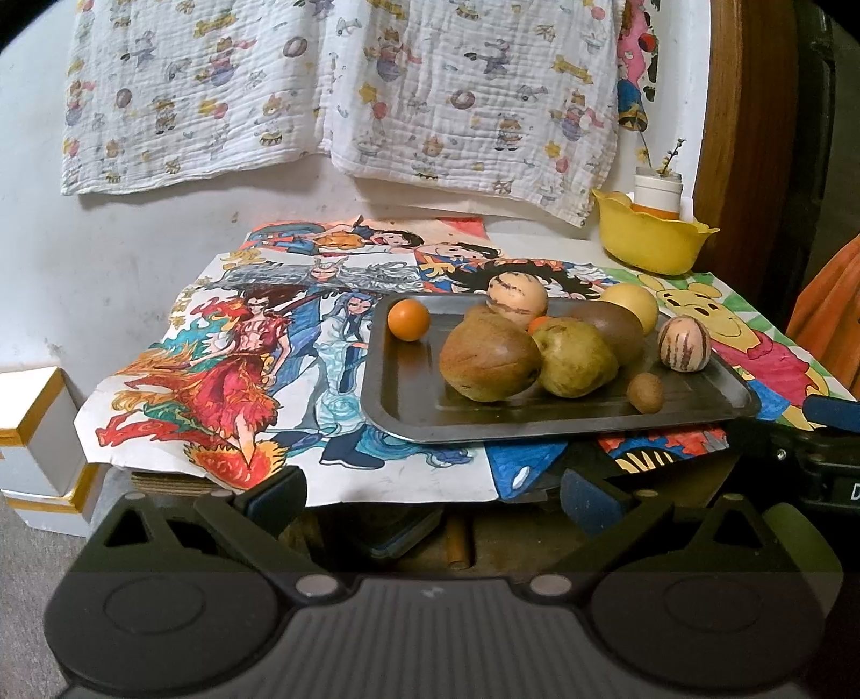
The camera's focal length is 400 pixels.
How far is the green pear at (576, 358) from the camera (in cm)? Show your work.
Physical size ≈ 5.1 cm
Opposite edges: (571, 317), (581, 396)
Size in the image = √((581 − 571)² + (396 − 317)²) = 80 px
Distance from the camera = focal length × physical size ÷ size in the image = 400 × 5.1 ÷ 80 = 25.5 cm
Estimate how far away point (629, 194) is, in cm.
58.2
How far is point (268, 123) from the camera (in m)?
0.46
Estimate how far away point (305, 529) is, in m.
0.17
